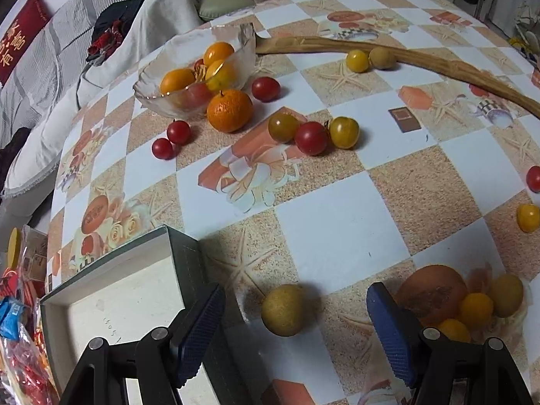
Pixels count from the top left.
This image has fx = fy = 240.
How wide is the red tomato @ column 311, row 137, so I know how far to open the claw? Just about 2.2 cm.
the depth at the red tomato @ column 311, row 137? 14.5 cm.
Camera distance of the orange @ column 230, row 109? About 15.8 cm from the camera.
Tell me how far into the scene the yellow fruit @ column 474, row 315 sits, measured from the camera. Depth: 9.8 cm.
